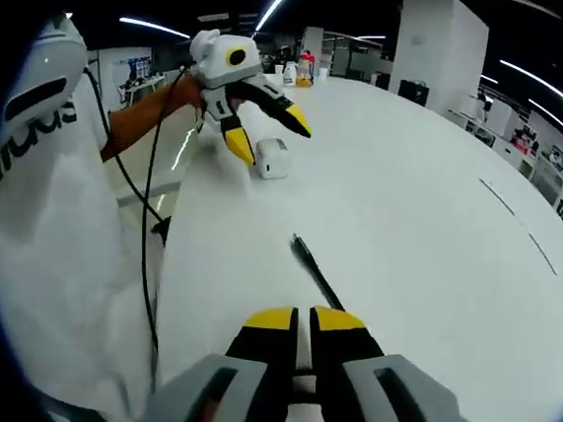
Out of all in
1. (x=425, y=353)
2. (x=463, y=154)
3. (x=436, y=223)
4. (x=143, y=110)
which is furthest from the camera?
(x=463, y=154)

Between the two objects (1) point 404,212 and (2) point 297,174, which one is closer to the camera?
(1) point 404,212

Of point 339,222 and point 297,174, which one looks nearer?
point 339,222

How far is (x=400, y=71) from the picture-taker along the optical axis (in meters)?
2.312

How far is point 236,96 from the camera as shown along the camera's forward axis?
26.8 cm

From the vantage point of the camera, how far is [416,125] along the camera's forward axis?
1.780 feet

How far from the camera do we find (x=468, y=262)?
0.157 m

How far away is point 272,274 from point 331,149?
0.250 m

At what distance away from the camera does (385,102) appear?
796 mm

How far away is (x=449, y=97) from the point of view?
1.850 meters

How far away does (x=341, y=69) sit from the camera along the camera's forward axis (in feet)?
18.194

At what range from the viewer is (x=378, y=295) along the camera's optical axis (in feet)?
0.472

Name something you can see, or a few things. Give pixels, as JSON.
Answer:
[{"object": "trailing black wire", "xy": [143, 245]}, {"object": "black Type-C cable", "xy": [312, 261]}]

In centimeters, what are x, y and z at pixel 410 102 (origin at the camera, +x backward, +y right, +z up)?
(-99.7, 79.4, 70.7)

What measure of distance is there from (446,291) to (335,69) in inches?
298.36

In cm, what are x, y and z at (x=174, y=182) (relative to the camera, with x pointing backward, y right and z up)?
(-39.1, -22.5, 5.9)

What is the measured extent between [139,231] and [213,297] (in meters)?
0.255

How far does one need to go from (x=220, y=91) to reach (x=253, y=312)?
0.844 ft
